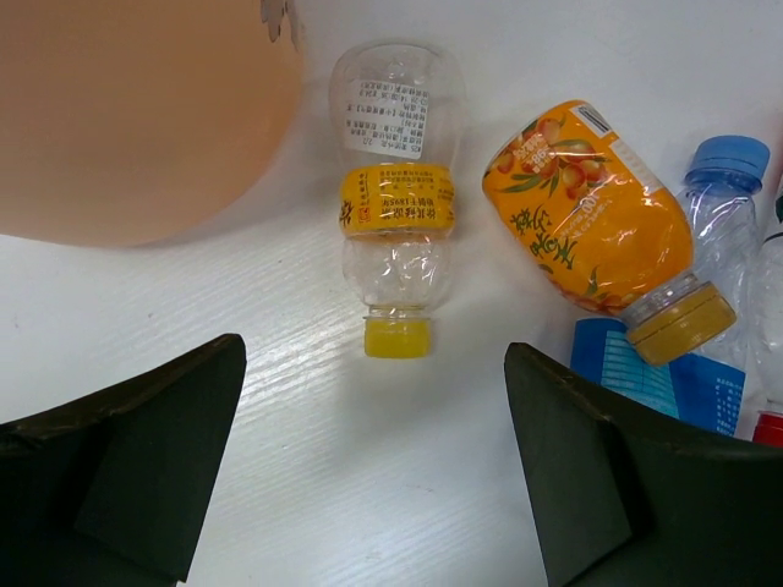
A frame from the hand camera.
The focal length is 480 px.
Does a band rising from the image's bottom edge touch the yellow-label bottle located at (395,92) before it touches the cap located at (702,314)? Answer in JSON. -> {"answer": "no"}
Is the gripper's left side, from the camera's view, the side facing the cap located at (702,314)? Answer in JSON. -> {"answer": "no"}
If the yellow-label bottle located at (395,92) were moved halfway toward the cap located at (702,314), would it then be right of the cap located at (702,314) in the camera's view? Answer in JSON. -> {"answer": "no"}
